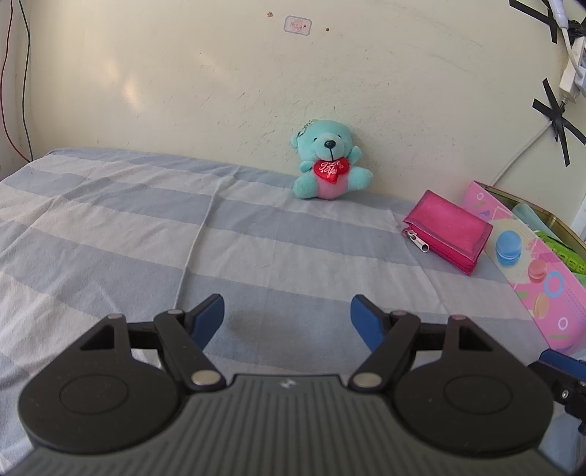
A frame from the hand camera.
Input: Estimate the camera's range to the spot at [208, 371]. In cm, please.
Output: 6.3 cm
Input: what is distance of the spot at [163, 291] to the camera
In cm, please.
Output: 17.1 cm
Input: How far away does the spot at [237, 81] sit from the point where this was shot? In cm, please.
Output: 32.5 cm
